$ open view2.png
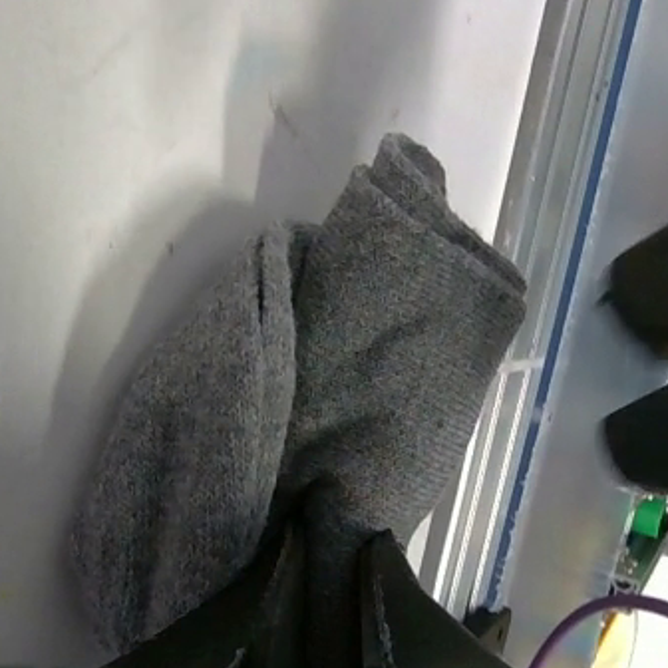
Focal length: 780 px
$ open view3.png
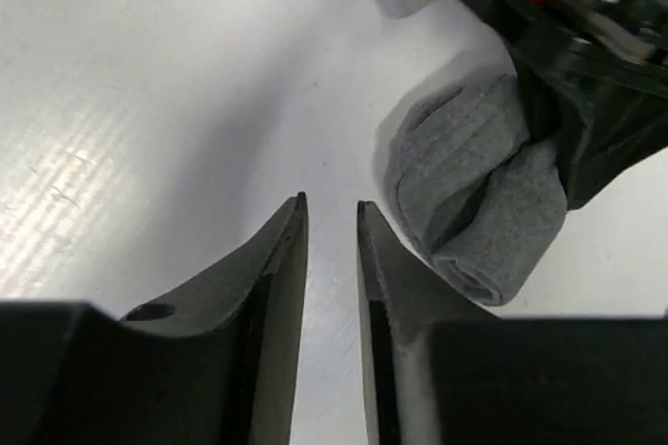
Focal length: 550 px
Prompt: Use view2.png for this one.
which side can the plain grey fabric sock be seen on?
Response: Left

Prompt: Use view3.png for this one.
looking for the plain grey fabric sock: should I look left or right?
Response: Right

